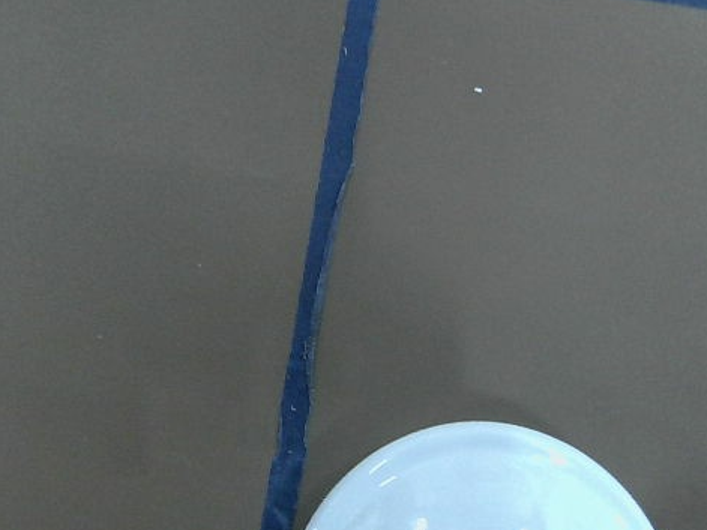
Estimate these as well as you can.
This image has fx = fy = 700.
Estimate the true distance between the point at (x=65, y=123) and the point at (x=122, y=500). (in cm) 12 cm
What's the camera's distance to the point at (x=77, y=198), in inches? 9 in
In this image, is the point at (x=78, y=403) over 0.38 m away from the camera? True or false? false
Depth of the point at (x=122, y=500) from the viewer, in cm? 21 cm
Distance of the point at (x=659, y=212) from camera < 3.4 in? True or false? false
